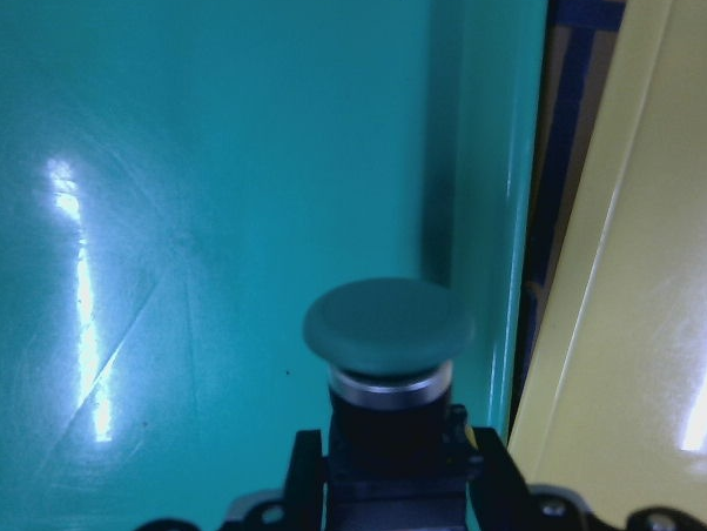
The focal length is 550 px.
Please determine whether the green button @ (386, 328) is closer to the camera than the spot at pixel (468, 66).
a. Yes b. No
a.
